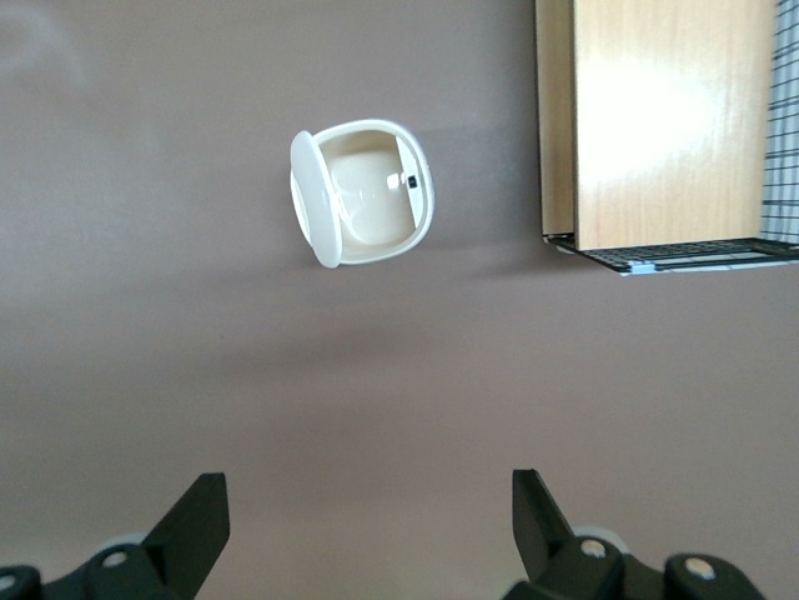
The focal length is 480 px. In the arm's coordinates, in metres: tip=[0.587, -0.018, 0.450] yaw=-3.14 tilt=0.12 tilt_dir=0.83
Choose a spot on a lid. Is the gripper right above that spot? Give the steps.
Lid: at (308, 169)
Spot straight below the gripper: (429, 264)
Error right in the picture: about -0.099 m
Error up in the picture: about 0.109 m
Picture right, in the arm's axes = (cos(yaw), sin(yaw)) = (cos(-3.14), sin(-3.14)) = (-1.000, -0.002)
Picture up, in the arm's axes = (-sin(yaw), cos(yaw)) = (0.002, -1.000)
Move = error right * picture right + error up * picture up = -0.099 * (-1.000, -0.002) + 0.109 * (0.002, -1.000) = (0.099, -0.109) m
Goal = tip + move = (0.587, -0.018) + (0.099, -0.109) = (0.686, -0.127) m
Distance to move = sqrt(0.099^2 + (-0.109)^2) = 0.147 m
Lined up (within 0.02 m)? 0.147 >= 0.02, so no
